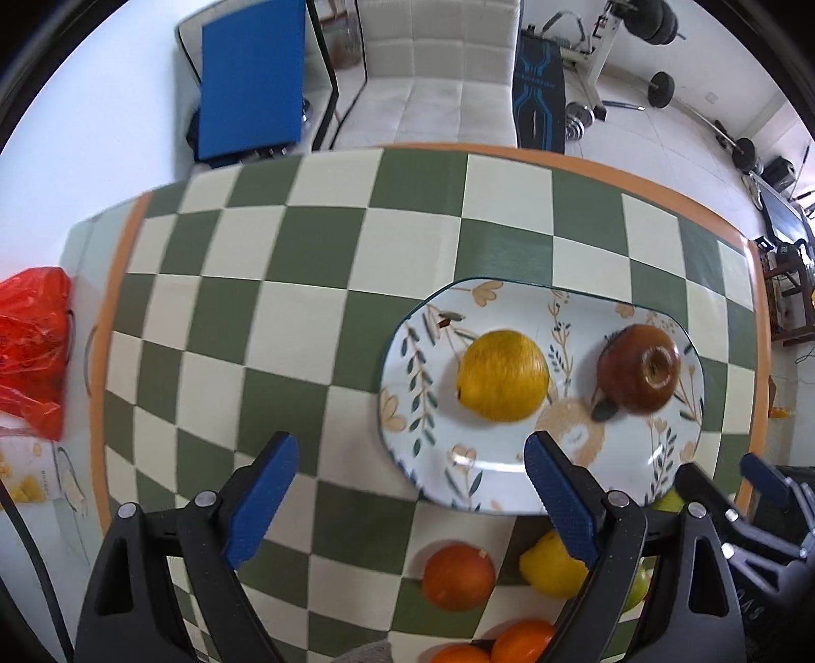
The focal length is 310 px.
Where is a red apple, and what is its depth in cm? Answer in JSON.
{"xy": [640, 368], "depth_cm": 16.8}
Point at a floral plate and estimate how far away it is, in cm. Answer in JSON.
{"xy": [489, 480], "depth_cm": 20.8}
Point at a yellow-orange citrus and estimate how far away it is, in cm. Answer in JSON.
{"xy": [502, 375], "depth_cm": 17.8}
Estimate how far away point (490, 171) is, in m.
0.253
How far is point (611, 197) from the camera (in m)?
0.242
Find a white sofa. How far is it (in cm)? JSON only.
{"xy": [433, 92], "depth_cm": 62.0}
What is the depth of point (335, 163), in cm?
26.7
